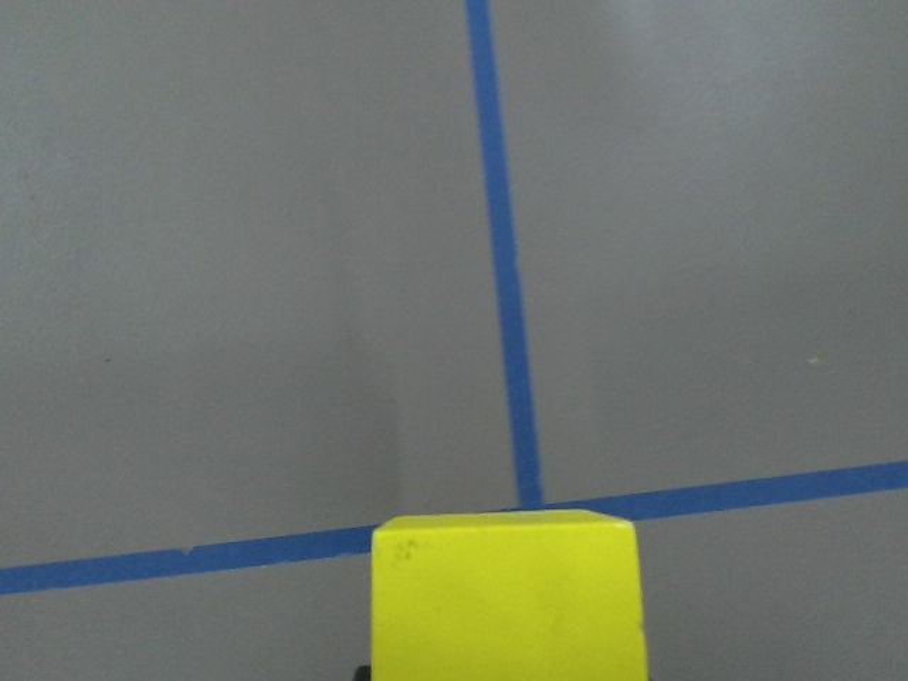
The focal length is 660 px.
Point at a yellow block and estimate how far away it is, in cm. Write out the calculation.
Location: (528, 595)
Opposite edges: (373, 595), (640, 595)
Size in pixels = 640 - 373 = 267 px
Physical size ≈ 5.3 cm
Distance from the camera = focal length × physical size / size in pixels = 660 × 5.3 / 267 = 13.1 cm
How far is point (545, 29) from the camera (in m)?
0.289
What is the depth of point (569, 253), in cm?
27.0
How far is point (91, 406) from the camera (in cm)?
26.6
